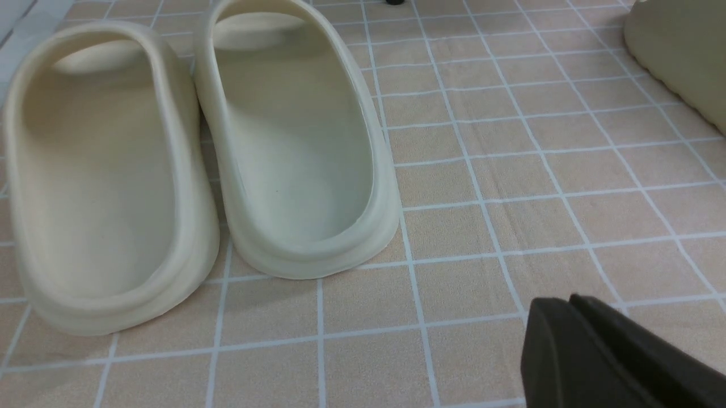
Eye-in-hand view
Let me know the depth of point <188, 361>.
235mm
What distance separates point <76, 126> from the camera?
325mm
Find the depth of point <552, 66>.
406mm
What's the camera's distance to point <283, 153>?
309mm
What's the camera depth reading for point <442, 314>?
250mm
Depth estimate for point <66, 79>, please.
322mm
